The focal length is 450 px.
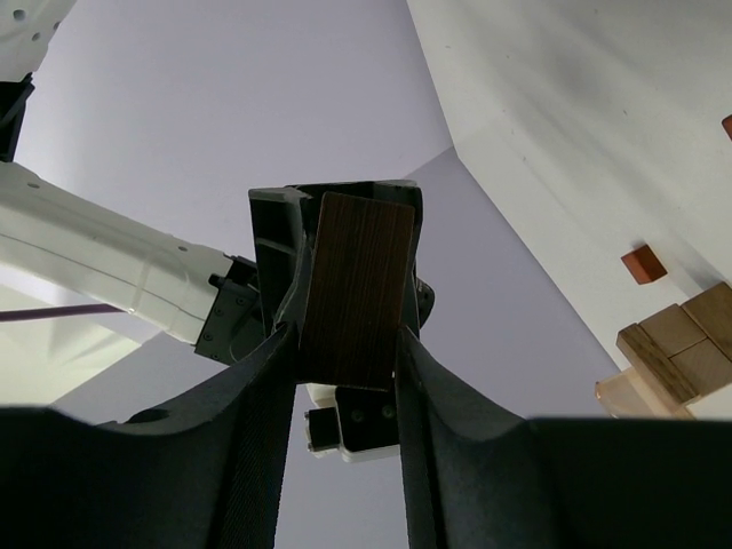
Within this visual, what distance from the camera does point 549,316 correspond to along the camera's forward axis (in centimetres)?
75.4

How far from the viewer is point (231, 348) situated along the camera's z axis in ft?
1.02

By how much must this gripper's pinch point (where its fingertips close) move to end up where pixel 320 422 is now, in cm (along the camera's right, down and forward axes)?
(-2.0, 6.9, 11.8)

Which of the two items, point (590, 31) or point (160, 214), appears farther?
point (160, 214)

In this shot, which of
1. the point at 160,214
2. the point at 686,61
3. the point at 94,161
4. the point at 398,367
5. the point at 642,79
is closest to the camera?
the point at 398,367

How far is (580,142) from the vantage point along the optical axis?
38.7cm

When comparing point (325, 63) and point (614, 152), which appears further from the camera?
point (325, 63)

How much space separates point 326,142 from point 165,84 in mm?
290

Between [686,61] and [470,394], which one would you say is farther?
[686,61]

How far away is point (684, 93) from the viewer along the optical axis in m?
0.24

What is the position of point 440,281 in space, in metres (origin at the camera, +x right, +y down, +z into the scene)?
(0.146, 0.009, 0.852)

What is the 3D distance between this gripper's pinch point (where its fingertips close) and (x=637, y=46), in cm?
24.5

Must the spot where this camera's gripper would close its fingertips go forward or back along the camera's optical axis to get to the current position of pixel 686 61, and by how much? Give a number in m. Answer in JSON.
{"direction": "forward", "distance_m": 0.079}

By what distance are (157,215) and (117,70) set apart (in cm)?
26.9

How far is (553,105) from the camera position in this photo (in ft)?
1.30

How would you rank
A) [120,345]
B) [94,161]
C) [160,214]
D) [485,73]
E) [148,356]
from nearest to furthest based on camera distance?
[485,73]
[94,161]
[160,214]
[148,356]
[120,345]

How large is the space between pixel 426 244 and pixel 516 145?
0.36 m

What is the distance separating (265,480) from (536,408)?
0.70 meters

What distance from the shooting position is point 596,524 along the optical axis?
0.095 ft

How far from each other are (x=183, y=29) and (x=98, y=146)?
223 millimetres

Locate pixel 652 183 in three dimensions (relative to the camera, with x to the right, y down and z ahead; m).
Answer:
(0.207, -0.068, 0.319)

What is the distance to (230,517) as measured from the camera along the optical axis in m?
0.07

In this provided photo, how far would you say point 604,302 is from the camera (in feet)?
1.88

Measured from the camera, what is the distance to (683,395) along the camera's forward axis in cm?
29.3

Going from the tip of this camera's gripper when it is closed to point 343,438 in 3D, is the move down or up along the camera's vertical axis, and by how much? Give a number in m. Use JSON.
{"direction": "down", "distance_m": 0.074}

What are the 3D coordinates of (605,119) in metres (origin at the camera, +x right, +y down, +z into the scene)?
(0.179, -0.117, 0.329)

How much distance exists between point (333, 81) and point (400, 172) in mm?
279
